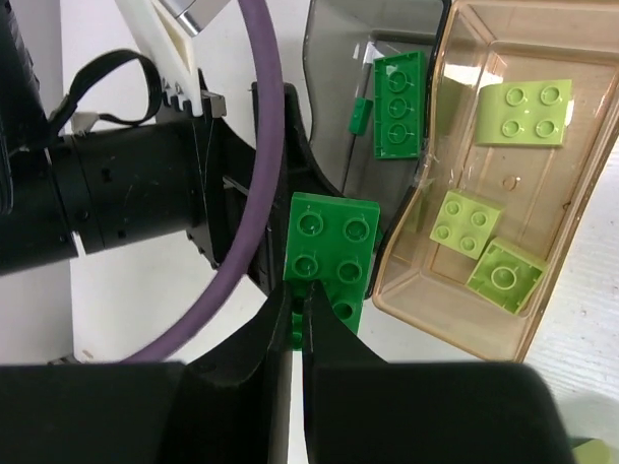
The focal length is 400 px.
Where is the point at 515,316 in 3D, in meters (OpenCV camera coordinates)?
(0.126, 0.052, 0.241)

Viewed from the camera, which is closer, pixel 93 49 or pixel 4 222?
pixel 4 222

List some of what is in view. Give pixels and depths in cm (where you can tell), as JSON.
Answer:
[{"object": "purple cable", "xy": [267, 142]}, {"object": "amber bin", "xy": [558, 30], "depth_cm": 20.7}]

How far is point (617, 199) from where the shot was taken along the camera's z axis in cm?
20.2

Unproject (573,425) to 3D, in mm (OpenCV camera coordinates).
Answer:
(155, 114, 229)

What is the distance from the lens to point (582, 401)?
0.737 feet

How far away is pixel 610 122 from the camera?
0.655ft

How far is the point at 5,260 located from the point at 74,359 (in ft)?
1.93

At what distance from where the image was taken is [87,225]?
17.3 centimetres

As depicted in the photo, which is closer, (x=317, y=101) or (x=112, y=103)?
(x=317, y=101)

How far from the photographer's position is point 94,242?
0.588 ft

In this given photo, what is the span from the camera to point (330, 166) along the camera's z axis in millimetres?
299

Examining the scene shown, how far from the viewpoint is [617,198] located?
7.97 inches

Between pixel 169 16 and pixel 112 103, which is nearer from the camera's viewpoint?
pixel 169 16

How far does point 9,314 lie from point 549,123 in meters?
0.74

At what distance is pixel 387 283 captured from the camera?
8.99 inches

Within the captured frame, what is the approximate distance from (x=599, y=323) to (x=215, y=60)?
1.135 ft

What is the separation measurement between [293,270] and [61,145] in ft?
0.38
